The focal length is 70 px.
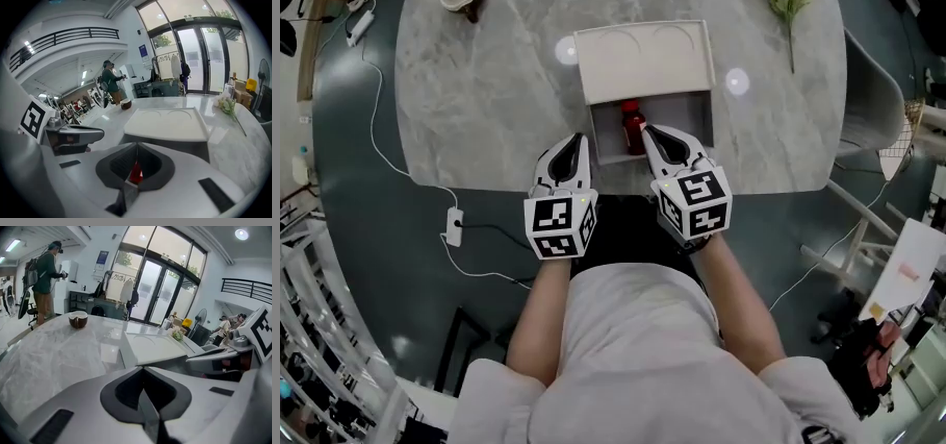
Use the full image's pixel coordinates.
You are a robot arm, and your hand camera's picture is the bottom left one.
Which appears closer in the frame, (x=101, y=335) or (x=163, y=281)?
(x=101, y=335)

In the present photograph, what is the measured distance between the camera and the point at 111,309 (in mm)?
1985

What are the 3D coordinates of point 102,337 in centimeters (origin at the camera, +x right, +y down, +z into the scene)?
(-15.6, 1.4, 33.9)

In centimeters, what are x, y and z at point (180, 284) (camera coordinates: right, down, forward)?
(172.4, -198.3, 226.1)

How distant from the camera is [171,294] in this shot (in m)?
2.51

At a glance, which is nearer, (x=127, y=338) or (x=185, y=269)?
(x=127, y=338)

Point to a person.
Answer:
(45, 278)

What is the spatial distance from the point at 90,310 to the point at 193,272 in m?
4.18

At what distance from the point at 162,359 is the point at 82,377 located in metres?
0.22

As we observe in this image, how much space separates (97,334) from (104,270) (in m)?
2.55

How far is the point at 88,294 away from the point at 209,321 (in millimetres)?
4739

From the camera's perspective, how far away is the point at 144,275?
216.5 cm

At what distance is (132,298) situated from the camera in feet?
7.23

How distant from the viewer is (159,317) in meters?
2.98

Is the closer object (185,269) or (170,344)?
(170,344)

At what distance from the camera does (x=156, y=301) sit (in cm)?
263.6

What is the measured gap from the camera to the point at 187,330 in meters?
2.73

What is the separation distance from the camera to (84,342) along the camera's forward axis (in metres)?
0.27
